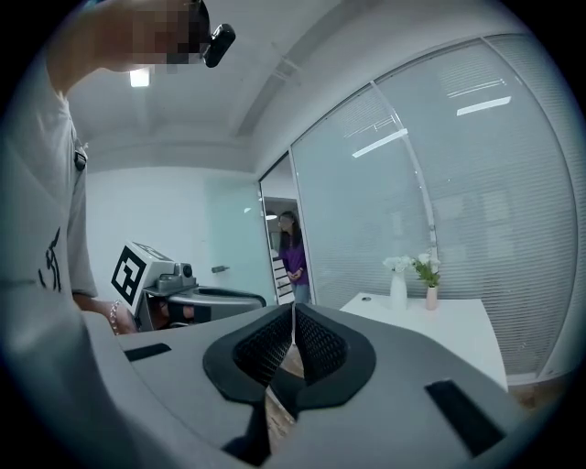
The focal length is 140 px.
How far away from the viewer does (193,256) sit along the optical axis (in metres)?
1.42

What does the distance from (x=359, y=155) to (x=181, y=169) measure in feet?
6.66

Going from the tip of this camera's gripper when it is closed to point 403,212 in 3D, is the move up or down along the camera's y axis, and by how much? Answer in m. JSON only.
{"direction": "up", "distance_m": 0.176}

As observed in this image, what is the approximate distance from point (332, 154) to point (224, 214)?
143.9cm

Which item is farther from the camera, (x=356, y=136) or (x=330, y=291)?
(x=330, y=291)

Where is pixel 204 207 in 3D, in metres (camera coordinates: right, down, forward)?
(-1.125, -0.316, 1.546)

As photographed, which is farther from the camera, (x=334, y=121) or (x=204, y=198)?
(x=204, y=198)

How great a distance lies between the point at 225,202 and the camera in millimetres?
1698

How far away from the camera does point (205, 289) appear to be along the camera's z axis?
0.590 feet

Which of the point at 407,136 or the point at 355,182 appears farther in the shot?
the point at 355,182

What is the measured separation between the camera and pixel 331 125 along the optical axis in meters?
0.98

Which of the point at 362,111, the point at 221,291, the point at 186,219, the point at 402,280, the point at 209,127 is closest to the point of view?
the point at 221,291

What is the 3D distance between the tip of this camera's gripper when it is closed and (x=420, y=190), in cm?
91.8

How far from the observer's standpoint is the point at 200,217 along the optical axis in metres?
1.51

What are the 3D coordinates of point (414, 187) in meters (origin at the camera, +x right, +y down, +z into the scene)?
(0.688, -0.260, 0.626)

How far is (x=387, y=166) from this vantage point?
727mm

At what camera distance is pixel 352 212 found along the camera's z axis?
37.86 inches

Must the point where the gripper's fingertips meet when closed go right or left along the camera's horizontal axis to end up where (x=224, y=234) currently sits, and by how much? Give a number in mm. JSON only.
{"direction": "left", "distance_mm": 877}

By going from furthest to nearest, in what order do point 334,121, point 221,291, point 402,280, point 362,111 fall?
point 334,121, point 362,111, point 402,280, point 221,291

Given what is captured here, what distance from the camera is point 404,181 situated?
0.67 metres

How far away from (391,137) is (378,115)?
20.4 cm

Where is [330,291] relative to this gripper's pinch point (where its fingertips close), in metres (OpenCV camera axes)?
(0.334, 0.476, 1.053)

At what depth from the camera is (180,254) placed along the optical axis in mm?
1342

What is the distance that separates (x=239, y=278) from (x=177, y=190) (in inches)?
54.63

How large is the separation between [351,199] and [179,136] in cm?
246.3

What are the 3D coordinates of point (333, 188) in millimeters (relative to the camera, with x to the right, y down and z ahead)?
(316, -357, 1059)

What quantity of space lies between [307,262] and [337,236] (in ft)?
1.39
